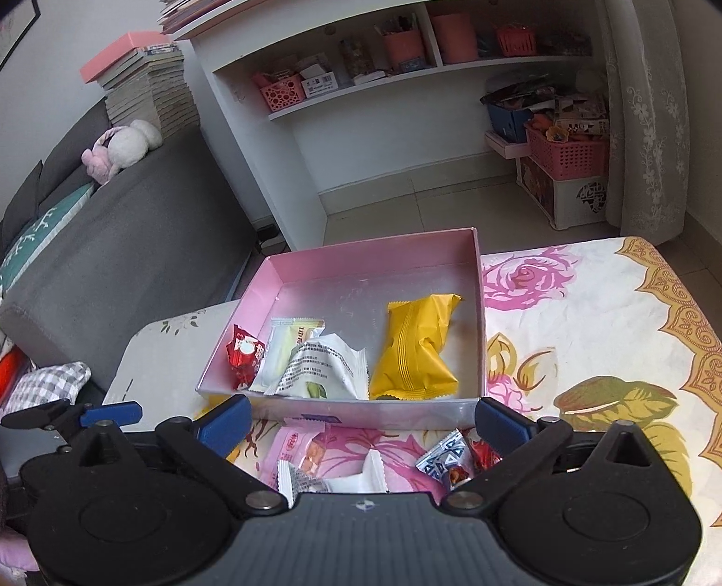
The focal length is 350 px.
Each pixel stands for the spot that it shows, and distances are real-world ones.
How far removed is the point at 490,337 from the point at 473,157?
97.8 cm

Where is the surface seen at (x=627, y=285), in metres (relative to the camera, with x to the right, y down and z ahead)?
(0.265, -0.013, 0.270)

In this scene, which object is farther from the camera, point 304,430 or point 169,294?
point 169,294

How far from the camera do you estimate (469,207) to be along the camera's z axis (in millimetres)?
1022

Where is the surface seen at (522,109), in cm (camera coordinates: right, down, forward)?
(42.8, -50.3, 76.0)

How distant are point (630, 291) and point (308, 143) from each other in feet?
3.373

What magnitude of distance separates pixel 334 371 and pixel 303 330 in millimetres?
92

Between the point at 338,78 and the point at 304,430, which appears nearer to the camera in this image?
the point at 304,430

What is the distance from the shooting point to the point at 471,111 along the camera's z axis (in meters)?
0.970

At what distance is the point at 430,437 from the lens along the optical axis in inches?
9.24

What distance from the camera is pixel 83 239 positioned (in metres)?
0.484

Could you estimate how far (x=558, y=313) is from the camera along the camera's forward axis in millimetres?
276

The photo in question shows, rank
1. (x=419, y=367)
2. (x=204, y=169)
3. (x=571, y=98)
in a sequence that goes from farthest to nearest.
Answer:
(x=204, y=169)
(x=571, y=98)
(x=419, y=367)

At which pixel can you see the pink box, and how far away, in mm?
[479,314], 263 mm

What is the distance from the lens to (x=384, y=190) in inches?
46.16

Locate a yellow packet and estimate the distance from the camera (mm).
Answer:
[419, 346], 235 mm

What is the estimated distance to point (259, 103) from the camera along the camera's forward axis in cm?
78.6

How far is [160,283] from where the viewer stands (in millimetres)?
682

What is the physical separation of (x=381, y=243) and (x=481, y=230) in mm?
651

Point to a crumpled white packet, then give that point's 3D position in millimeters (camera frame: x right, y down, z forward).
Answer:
[323,370], at (-28, 58, 257)
